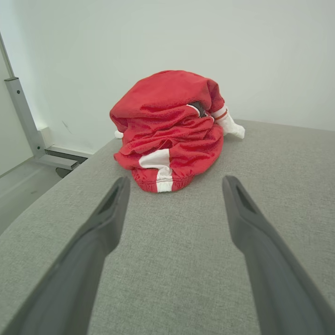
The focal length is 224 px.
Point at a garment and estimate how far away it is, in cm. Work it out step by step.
Pixel: (172, 125)
Opposite edges: (134, 85), (207, 169)
Size in the image = √((207 − 134)² + (169 − 85)²) = 111 px
True size ≈ 15.8 cm
Depth = focal length × true size ÷ size in the image = 224 × 15.8 ÷ 111 = 31.9 cm
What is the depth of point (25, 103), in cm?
78.7
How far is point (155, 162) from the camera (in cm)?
28.5
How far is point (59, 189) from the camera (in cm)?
32.8
